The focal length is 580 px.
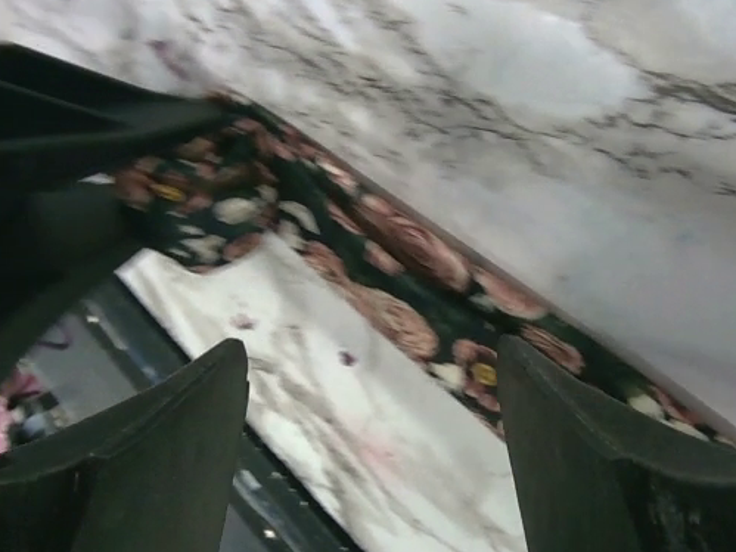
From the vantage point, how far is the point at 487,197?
0.158 metres

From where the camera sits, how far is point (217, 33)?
0.211 m

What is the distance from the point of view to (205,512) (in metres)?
0.115

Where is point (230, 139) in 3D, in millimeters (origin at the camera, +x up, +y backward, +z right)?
(50, -213, -50)

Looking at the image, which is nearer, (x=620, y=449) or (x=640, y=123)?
(x=620, y=449)

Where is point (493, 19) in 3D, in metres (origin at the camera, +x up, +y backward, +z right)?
(0.060, -0.134, 0.029)

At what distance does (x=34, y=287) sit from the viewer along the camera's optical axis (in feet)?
0.630

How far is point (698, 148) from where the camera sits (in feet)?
0.376

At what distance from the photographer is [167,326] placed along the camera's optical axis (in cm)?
39.7

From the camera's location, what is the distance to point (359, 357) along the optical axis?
243 mm

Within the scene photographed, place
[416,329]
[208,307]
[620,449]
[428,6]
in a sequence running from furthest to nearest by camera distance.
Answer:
[208,307] → [416,329] → [428,6] → [620,449]

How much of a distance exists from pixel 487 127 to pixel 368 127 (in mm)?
44

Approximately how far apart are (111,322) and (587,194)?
443 mm

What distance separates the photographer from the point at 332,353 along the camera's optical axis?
0.843ft

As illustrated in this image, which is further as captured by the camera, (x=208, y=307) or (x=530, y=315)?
(x=208, y=307)

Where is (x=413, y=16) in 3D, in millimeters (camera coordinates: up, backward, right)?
(67, -149, 12)

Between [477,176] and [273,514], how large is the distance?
13.40 inches

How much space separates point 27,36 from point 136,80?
124 mm

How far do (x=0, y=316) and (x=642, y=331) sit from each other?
18.9cm

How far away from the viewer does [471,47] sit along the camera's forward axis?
0.463 feet

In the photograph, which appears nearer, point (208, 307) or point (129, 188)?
point (129, 188)

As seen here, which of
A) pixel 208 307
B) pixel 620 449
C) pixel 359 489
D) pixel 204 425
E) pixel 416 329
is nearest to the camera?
pixel 620 449

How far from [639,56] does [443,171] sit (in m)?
0.063
